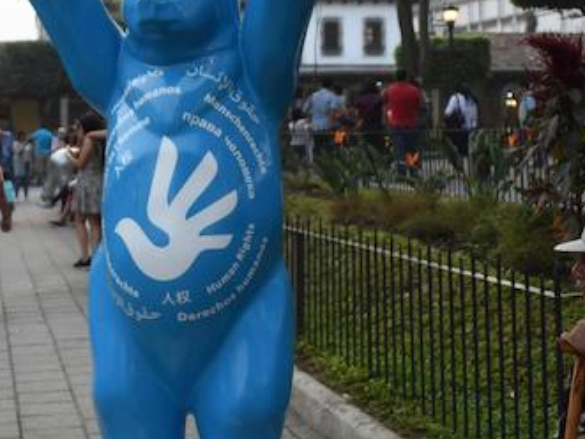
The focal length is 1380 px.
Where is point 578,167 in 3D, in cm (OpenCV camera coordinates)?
(171, -31, 847)

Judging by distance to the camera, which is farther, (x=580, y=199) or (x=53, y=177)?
(x=53, y=177)

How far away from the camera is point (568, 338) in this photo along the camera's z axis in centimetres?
388

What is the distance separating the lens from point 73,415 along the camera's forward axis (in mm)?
7568

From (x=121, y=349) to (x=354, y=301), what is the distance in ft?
11.0

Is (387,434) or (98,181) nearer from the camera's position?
(387,434)

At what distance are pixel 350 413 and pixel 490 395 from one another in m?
1.21

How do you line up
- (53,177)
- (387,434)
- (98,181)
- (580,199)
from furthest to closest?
(53,177) > (98,181) > (580,199) > (387,434)

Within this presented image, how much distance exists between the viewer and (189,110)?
4.84 metres

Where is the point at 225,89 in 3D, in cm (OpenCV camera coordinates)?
(-24, -46, 490)

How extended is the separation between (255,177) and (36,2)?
1143 millimetres

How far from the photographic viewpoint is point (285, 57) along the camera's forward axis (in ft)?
16.3

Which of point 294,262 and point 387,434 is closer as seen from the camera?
point 387,434

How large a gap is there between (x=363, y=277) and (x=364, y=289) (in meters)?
0.22

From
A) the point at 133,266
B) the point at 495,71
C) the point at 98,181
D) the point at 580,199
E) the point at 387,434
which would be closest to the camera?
the point at 133,266

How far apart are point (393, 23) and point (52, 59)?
1992 cm

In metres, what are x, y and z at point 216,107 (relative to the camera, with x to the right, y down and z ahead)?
(-0.27, -0.39, 4.86)

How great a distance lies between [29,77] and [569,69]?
146 ft

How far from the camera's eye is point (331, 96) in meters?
21.5

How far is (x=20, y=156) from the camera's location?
106ft

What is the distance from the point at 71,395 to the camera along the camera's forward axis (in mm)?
8144

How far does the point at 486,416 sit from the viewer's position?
6.15 meters

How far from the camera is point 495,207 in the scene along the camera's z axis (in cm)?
1093
